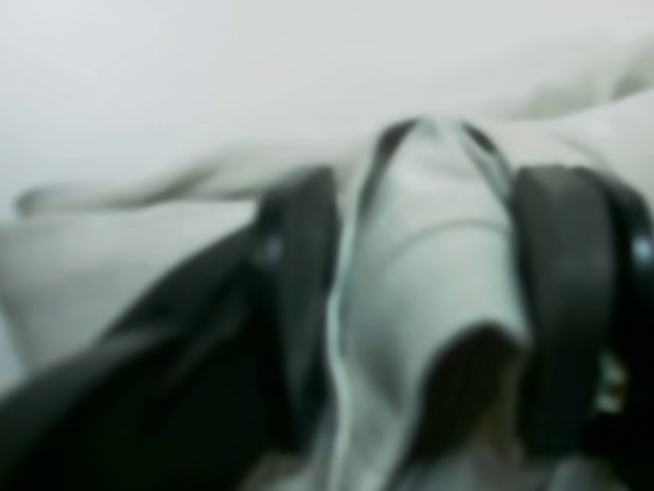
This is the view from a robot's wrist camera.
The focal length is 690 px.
(1) How far is point (511, 44) from me, looking through this camera?
Solution: approximately 19.6 cm
(2) Depth reading at point (488, 62)?
Solution: approximately 19.3 cm
(3) what depth is point (327, 143) at
Solution: approximately 17.8 cm
(4) Point (304, 143) is how far from point (511, 44)?
Solution: approximately 7.0 cm
(5) Estimate the true distance between point (488, 62) and point (92, 87).
Solution: approximately 10.3 cm
